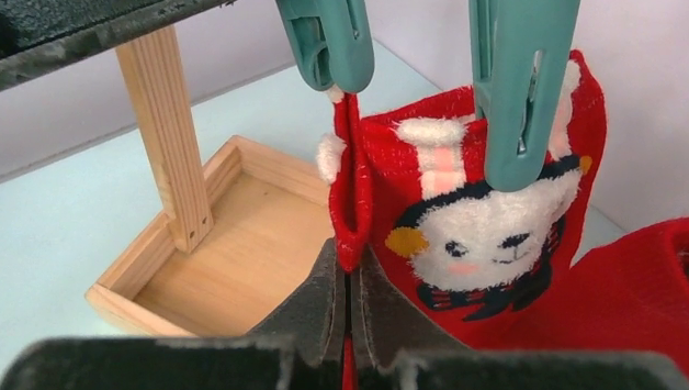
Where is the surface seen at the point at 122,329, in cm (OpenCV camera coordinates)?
(-20.9, 12.6, 44.7)

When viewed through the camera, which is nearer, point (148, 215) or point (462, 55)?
point (148, 215)

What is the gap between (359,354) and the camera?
0.225 ft

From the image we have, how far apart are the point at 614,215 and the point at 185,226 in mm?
493

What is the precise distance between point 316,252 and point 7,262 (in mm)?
322

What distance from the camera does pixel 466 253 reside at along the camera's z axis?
0.136 meters

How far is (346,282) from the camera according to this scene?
107 millimetres

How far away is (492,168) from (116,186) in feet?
1.770

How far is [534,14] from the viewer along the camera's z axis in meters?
0.092

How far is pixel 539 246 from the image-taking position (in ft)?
0.471

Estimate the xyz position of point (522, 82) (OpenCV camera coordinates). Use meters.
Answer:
(0.039, -0.024, 0.103)

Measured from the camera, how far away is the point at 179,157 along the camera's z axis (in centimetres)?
42.0

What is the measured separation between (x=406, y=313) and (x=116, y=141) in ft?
2.005

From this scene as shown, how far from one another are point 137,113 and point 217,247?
0.187 m

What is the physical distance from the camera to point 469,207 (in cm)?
12.7

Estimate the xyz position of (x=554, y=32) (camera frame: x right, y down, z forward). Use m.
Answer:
(0.043, -0.033, 0.094)

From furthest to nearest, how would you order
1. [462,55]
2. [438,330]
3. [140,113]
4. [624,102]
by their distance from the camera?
1. [462,55]
2. [624,102]
3. [140,113]
4. [438,330]

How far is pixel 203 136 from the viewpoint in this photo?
62.0 cm

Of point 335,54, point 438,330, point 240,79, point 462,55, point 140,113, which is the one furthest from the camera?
point 240,79

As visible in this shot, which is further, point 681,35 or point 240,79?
point 240,79

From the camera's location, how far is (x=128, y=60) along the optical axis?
1.088 feet

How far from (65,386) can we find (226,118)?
64.0 centimetres
